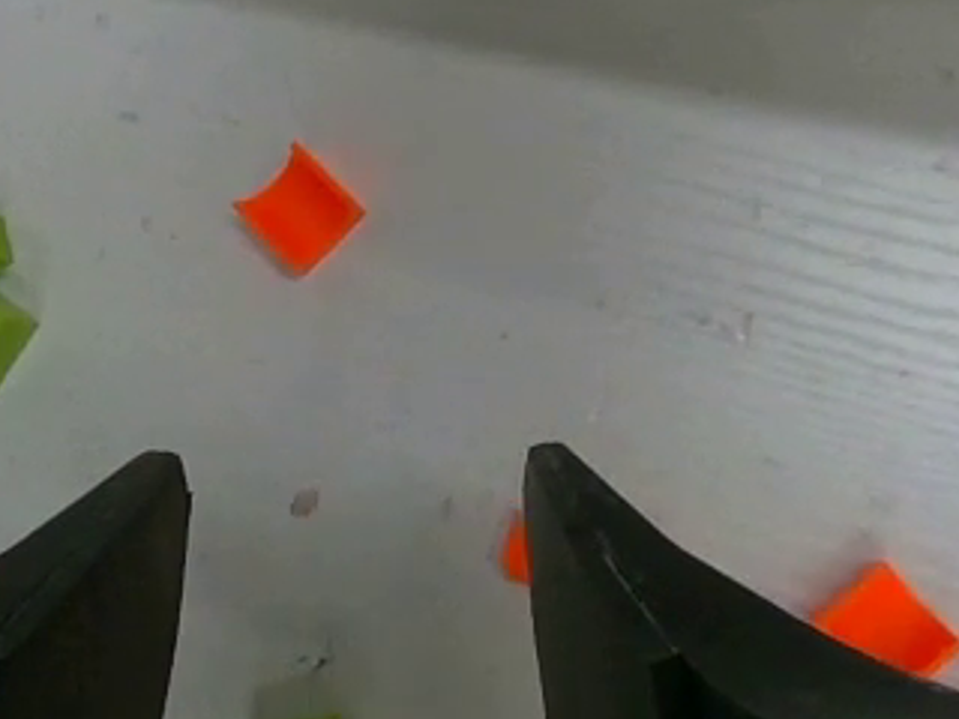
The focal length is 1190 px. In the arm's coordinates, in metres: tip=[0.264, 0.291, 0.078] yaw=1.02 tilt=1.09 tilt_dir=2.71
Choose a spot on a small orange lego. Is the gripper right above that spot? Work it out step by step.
Small orange lego: at (307, 208)
Going straight down, the gripper lands at: (438, 495)
Gap right in the image ≈ -0.021 m
Gap up in the image ≈ 0.050 m
Image right, in the arm's axes = (cos(yaw), sin(yaw)) = (cos(1.02), sin(1.02)) = (0.523, 0.852)
Image up, in the arm's axes = (-sin(yaw), cos(yaw)) = (-0.852, 0.523)
Move = gap right × image right + gap up × image up = -0.021 × (0.523, 0.852) + 0.050 × (-0.852, 0.523) = (-0.054, 0.008) m
Target = tip + move = (0.264, 0.291) + (-0.054, 0.008) = (0.210, 0.299) m
Length of the move = √((-0.054)² + 0.008²) = 0.055 m
Lined up (within 0.02 m)? 0.055 ≥ 0.02, so no
